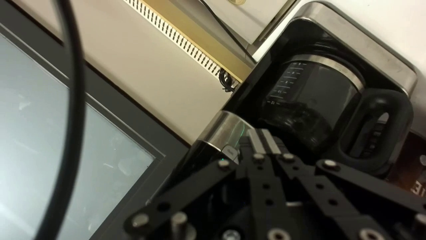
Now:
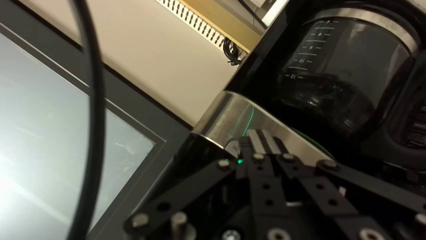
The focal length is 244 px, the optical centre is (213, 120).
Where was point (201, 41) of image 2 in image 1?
[199, 70]
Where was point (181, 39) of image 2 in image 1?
[182, 67]
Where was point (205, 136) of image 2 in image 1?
[207, 141]
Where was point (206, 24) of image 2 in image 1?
[205, 56]
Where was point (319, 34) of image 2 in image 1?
[293, 72]
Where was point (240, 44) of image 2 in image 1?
[233, 74]
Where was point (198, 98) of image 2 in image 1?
[194, 119]
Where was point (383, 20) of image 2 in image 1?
[337, 65]
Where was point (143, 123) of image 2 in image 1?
[145, 138]
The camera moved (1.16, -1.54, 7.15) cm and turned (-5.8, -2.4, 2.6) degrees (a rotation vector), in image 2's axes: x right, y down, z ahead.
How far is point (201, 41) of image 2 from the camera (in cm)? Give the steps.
Same point in image 1: (199, 70)
Lens distortion: small
Without the rotation = (199, 70) rotated by (5.8, 2.4, -2.6) degrees = (206, 44)
Shift in x = 206 − 201 = 5 px, too small to triangulate
Estimated depth ≈ 57.2 cm
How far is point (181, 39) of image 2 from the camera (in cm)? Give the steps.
Same point in image 1: (182, 67)
Lens distortion: small
Without the rotation = (182, 67) rotated by (5.8, 2.4, -2.6) degrees = (189, 42)
Shift in x = 189 − 181 = 8 px, too small to triangulate
Estimated depth ≈ 56.4 cm
